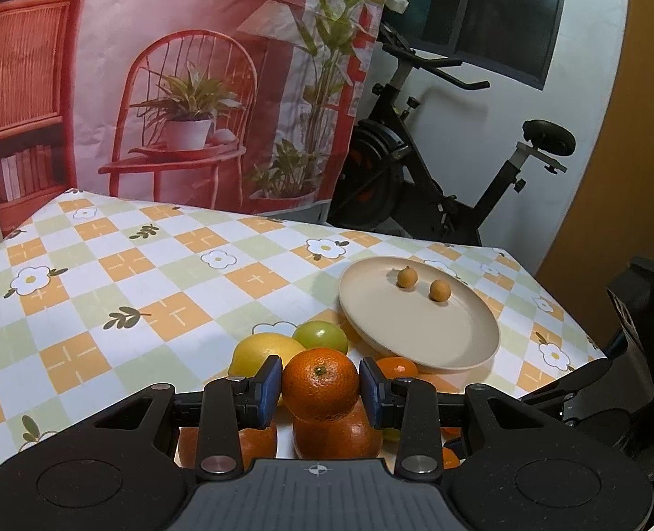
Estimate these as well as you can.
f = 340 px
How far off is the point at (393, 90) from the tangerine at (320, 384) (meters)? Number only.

1.363

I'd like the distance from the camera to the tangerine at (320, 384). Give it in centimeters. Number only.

13.5

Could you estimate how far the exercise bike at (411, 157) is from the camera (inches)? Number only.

50.9

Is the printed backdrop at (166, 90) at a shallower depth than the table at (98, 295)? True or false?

False

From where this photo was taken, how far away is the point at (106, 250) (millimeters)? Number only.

359

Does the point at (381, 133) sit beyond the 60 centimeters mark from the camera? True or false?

True

